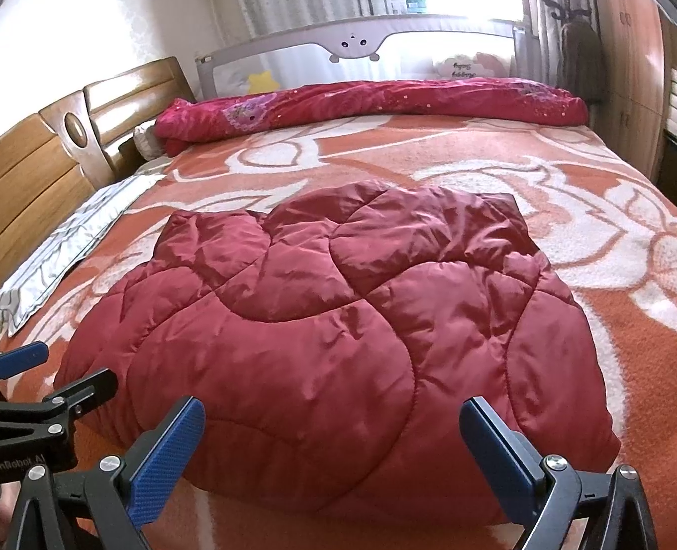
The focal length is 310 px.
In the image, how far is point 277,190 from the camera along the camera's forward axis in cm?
60.3

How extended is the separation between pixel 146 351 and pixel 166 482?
156 millimetres

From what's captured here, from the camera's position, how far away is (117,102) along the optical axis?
101.2 cm

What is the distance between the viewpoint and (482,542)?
0.432 feet

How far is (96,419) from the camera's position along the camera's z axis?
0.567 feet

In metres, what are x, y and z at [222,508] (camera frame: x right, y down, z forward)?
(-0.096, 0.190, 0.183)

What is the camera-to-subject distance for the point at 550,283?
0.20 metres

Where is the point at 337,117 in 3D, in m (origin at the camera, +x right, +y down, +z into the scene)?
(-0.002, -0.569, 0.998)

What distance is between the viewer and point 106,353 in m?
0.20

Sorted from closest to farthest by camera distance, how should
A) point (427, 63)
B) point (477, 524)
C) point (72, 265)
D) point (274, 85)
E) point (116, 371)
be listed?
point (477, 524) < point (116, 371) < point (72, 265) < point (427, 63) < point (274, 85)

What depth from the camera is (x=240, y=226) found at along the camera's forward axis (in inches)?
12.81

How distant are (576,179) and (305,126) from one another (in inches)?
34.08

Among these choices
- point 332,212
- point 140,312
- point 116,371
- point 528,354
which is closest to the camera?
point 528,354

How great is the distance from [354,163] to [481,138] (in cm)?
36.4

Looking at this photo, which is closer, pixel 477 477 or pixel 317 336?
pixel 477 477

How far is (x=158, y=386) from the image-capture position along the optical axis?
16.9 cm

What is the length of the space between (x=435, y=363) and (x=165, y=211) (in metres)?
0.74

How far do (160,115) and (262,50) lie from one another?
0.69 metres

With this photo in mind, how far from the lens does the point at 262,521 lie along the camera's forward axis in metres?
0.17

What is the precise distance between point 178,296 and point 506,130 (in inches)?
37.01

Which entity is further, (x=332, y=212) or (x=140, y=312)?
(x=332, y=212)

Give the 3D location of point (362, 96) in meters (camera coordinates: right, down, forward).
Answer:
(0.089, -0.637, 0.952)

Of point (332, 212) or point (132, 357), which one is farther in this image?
point (332, 212)
